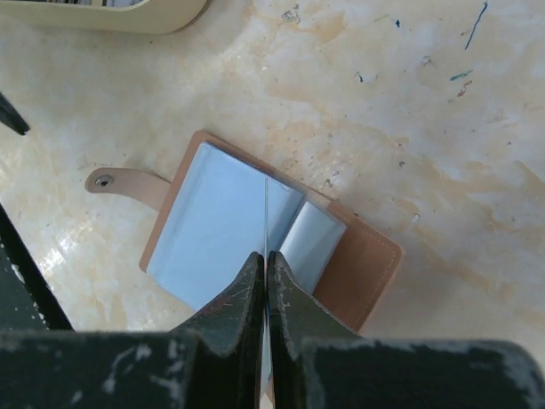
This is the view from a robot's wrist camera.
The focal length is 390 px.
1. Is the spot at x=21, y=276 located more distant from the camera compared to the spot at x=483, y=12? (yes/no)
Yes
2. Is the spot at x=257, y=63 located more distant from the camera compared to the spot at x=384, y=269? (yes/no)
Yes
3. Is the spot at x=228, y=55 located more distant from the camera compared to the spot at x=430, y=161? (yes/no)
Yes
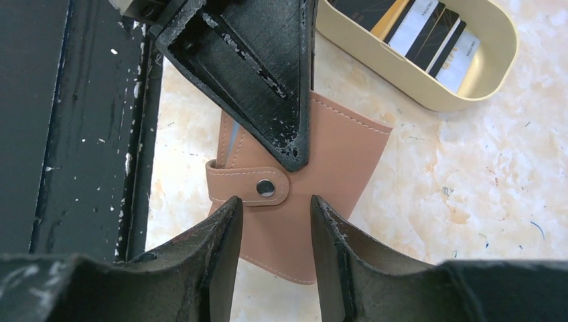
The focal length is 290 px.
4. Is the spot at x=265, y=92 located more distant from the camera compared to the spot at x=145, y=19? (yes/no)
Yes
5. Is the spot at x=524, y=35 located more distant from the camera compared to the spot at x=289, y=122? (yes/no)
Yes
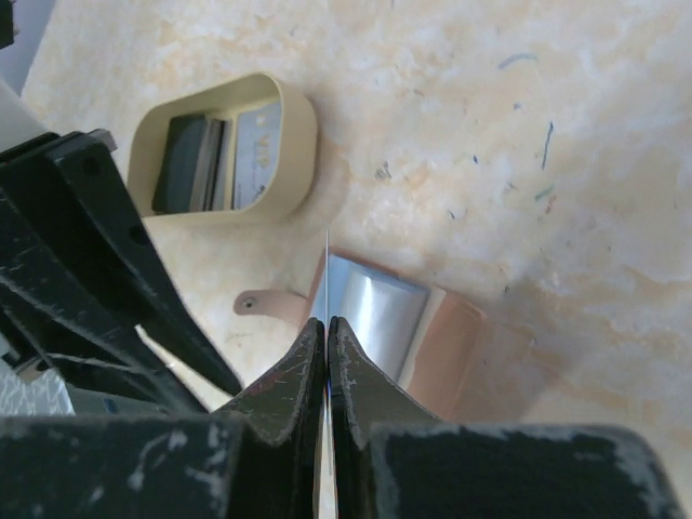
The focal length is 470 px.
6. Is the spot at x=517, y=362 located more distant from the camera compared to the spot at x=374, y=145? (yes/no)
No
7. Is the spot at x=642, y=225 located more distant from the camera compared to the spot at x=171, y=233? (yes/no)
No
